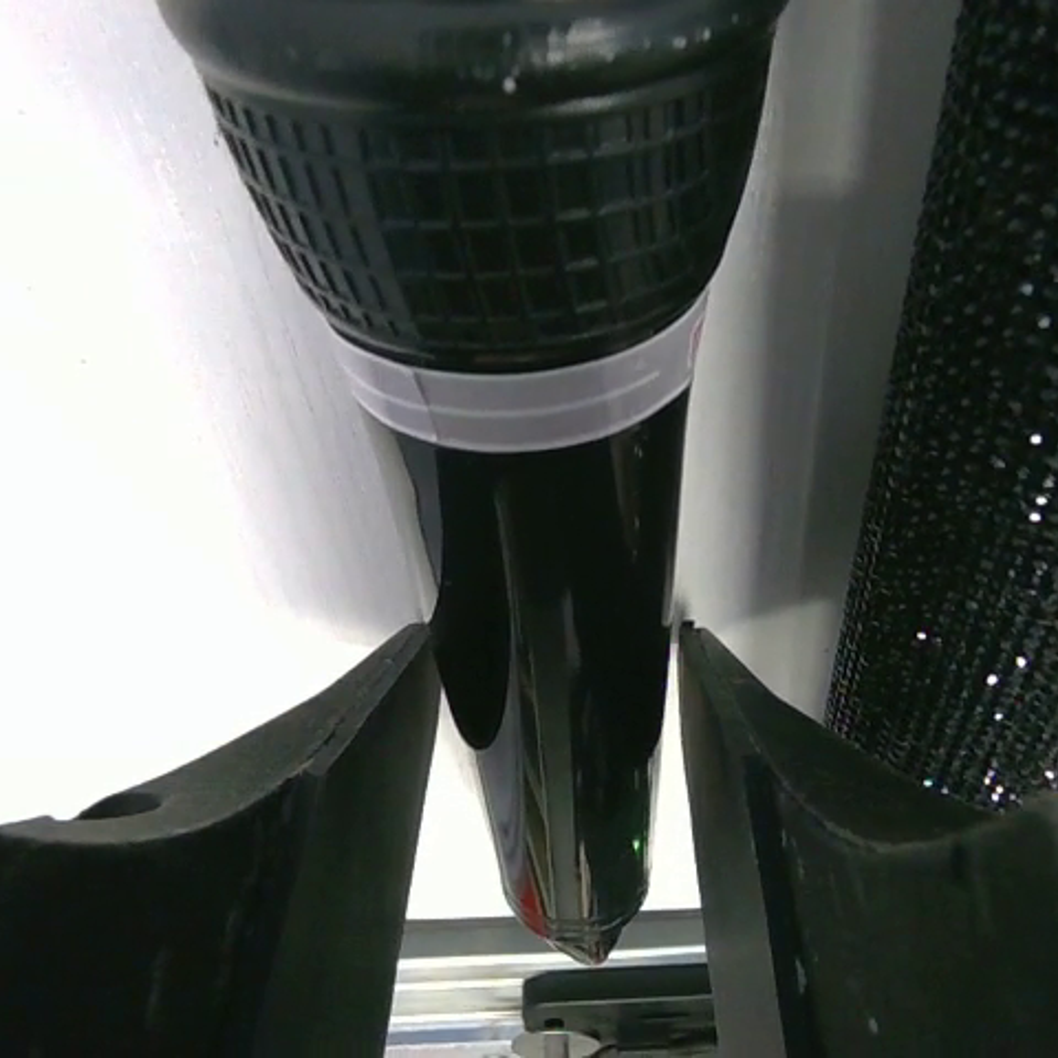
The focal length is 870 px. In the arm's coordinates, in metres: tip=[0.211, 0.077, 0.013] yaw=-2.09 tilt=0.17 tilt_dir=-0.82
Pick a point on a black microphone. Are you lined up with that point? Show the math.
Black microphone: pixel (494, 186)
Going straight down, the gripper lands at: (559, 648)
Error right in the image ~ -0.004 m
Error up in the image ~ 0.089 m
Image right, in the arm's axes = (cos(yaw), sin(yaw)) = (cos(-2.09), sin(-2.09)) = (-0.496, -0.868)
Image up, in the arm's axes = (-sin(yaw), cos(yaw)) = (0.868, -0.496)
Move = error right * image right + error up * image up = -0.004 * (-0.496, -0.868) + 0.089 * (0.868, -0.496) = (0.079, -0.041) m
Target = tip + move = (0.211, 0.077) + (0.079, -0.041) = (0.290, 0.036) m
Length of the move = sqrt(0.079**2 + (-0.041)**2) = 0.089 m
Lined up (within 0.02 m)? 0.089 >= 0.02, so no
